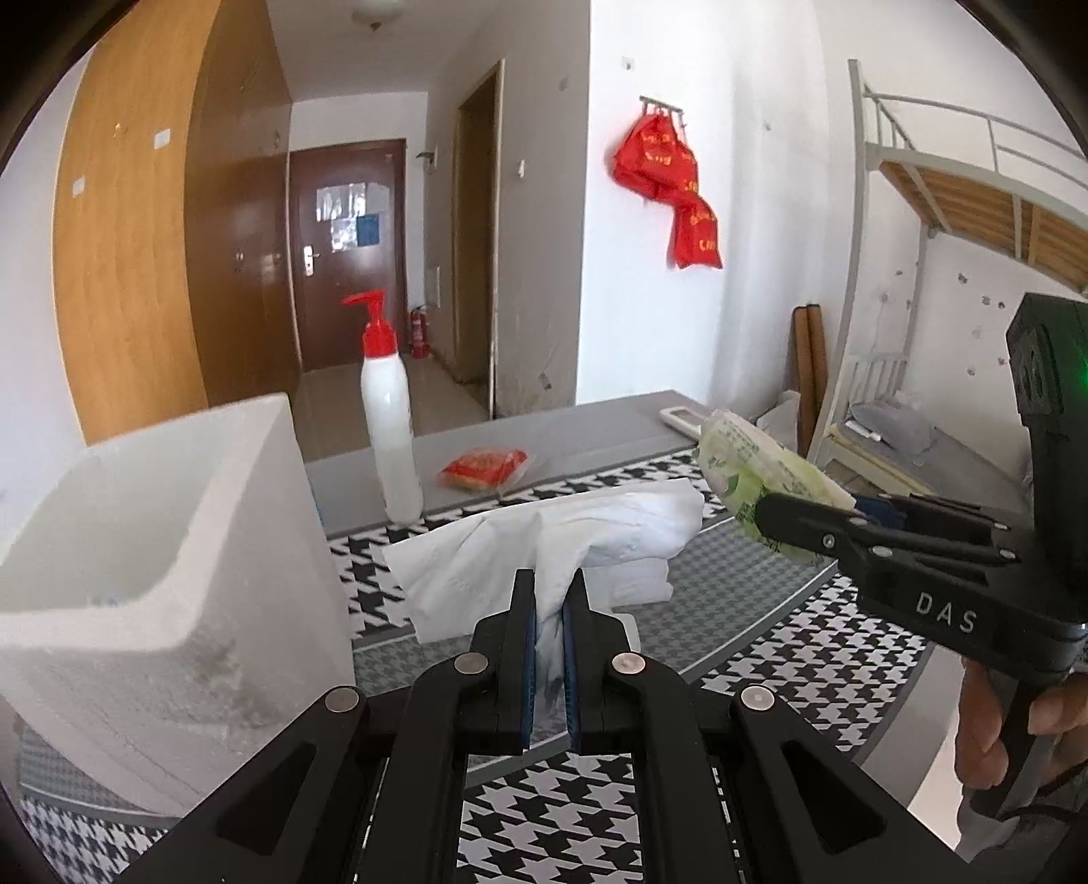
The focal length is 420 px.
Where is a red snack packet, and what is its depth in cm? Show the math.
Pixel: (485, 468)
Opposite edges: (440, 472), (524, 470)
Apparent size = √((524 − 440)² + (472 − 470)²) = 84 px
Real size ≈ 8.4 cm
Distance from the camera = focal length × real size / apparent size = 420 × 8.4 / 84 = 42.0 cm
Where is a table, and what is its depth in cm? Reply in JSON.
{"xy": [762, 653], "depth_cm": 24.3}
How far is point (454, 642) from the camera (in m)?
0.25
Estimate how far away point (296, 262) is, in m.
2.74
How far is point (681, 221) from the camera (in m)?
1.27
